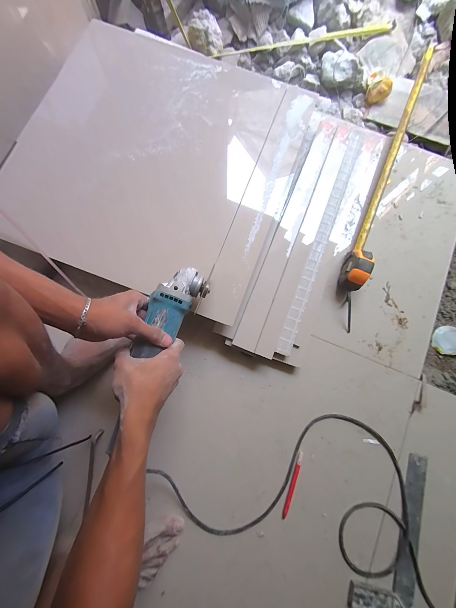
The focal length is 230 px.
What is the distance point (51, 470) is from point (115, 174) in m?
0.617

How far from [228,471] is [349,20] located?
1295 millimetres

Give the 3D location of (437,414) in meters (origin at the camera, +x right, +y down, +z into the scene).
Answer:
(0.472, 0.250, 0.515)

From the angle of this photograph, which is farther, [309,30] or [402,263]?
[309,30]

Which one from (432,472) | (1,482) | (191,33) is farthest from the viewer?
(191,33)

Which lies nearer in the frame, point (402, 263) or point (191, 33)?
point (402, 263)

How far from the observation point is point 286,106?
53.8 cm

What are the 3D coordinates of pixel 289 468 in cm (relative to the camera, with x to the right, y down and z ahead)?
(13.2, 35.0, 48.7)

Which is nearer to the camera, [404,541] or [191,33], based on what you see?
[404,541]

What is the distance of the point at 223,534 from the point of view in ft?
1.538

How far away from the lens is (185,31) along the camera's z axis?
705mm

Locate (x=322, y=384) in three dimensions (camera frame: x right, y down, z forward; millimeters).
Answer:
(214, 182, 515)

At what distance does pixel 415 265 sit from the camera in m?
0.567

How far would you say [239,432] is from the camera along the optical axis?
499mm

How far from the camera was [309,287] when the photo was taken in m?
0.514

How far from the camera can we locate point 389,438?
0.498 metres

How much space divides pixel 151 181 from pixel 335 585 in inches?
38.29

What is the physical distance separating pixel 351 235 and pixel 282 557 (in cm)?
73.2

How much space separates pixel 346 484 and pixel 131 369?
1.661 ft

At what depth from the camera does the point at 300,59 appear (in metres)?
0.720

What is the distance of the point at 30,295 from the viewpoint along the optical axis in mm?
294

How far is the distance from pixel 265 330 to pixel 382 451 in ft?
1.203

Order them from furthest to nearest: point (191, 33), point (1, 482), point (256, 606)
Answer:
point (191, 33) > point (256, 606) > point (1, 482)
